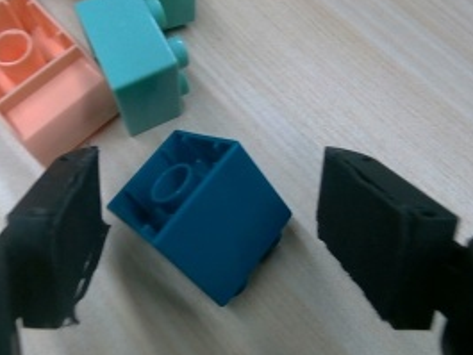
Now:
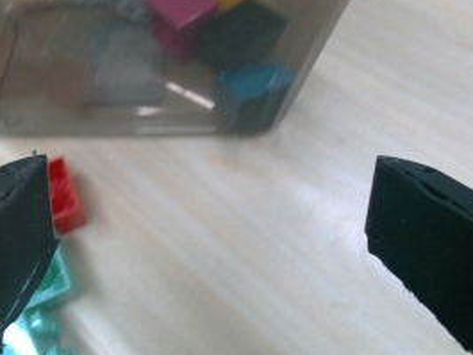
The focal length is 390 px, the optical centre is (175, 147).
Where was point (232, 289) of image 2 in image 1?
[393, 45]
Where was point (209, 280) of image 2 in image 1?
[362, 31]
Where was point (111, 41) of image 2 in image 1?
out of view
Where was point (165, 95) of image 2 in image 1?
out of view
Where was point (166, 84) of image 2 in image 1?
out of view
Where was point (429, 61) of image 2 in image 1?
out of view
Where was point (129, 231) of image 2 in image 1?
out of view
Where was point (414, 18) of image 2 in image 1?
out of view
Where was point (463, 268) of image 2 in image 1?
on the gripper
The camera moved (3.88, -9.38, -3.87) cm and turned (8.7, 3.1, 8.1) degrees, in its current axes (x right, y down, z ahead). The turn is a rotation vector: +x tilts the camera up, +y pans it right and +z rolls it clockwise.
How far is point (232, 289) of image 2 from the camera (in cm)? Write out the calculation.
In image 1: (393, 45)
Lens distortion: small
Without the rotation = (393, 45) rotated by (-8.7, -3.1, -8.1) degrees = (348, 82)
Parallax in y = 82 - 289 = -207 px
Pixels from centre = 82 - 147 = -65 px
Depth = (focal length · move down - pixels from centre · move ahead) / parallax = (390 · (-9.38) - (-65) · (-3.87)) / (-207) = (-3658.2 - 251.55) / (-207) = -3909.75 / (-207) = 18.9 cm
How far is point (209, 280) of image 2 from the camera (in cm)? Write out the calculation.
In image 1: (362, 31)
Lens distortion: small
Without the rotation = (362, 31) rotated by (-8.7, -3.1, -8.1) degrees = (318, 73)
Parallax in y = 73 - 280 = -207 px
Pixels from centre = 73 - 147 = -74 px
Depth = (focal length · move down - pixels from centre · move ahead) / parallax = (390 · (-9.38) - (-74) · (-3.87)) / (-207) = (-3658.2 - 286.38) / (-207) = -3944.58 / (-207) = 19.1 cm
